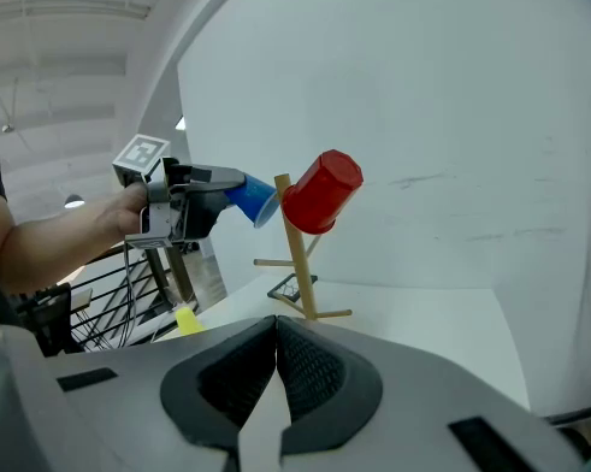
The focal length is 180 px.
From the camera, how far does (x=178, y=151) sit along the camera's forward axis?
3617mm

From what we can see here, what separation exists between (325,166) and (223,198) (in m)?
0.180

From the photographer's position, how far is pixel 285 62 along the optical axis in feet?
1.488

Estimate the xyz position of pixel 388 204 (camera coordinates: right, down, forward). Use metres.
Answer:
(0.241, -0.081, 0.446)

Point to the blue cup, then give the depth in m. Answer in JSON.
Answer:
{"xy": [253, 198], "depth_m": 0.247}

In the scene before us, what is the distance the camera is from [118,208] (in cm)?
17.8

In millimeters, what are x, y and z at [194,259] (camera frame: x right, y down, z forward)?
(-2809, 672, 4597)

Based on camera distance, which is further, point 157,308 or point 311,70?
point 157,308

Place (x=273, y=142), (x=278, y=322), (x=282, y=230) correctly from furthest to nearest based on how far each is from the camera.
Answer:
1. (x=282, y=230)
2. (x=273, y=142)
3. (x=278, y=322)

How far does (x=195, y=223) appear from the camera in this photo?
253 mm

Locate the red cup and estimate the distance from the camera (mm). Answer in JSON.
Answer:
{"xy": [323, 192], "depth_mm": 169}

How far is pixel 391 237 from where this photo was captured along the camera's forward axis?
0.463 metres

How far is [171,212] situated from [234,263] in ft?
2.475

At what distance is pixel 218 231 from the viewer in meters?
0.931

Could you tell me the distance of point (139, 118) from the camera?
1229 millimetres

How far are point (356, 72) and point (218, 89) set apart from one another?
2.056 feet

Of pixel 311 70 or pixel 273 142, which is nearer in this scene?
pixel 311 70

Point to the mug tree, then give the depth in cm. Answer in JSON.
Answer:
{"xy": [300, 261], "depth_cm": 25.4}

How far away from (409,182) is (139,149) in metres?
0.541

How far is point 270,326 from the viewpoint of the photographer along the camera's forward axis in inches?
3.89
